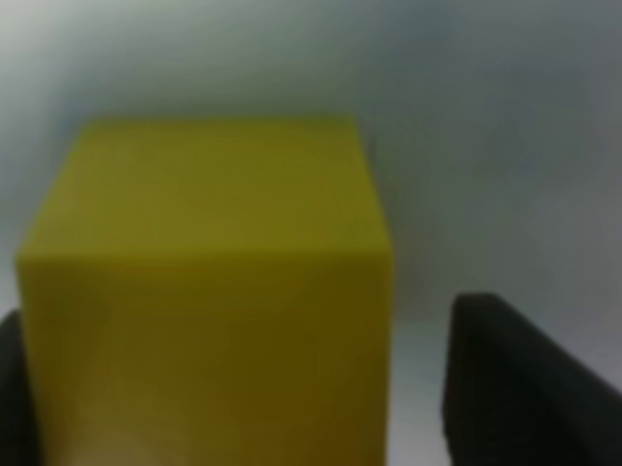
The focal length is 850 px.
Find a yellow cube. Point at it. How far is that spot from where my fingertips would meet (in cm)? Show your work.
Where the fingertips would meet: at (235, 343), depth ≈ 12.0 cm
Yellow cube: at (209, 254), depth ≈ 9.3 cm
Ahead = object depth - fingertip depth = 9.3 - 12.0 = -2.7 cm
Right of the fingertips ≈ -0.3 cm
Down from the fingertips ≈ -1.6 cm
Straight-line distance = √(ahead² + right² + down²) = √((-2.7)² + (-0.3)² + (-1.6)²) = 3.2 cm
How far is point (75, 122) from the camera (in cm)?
12.3
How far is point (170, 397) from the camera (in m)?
0.099
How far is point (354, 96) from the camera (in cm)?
12.2
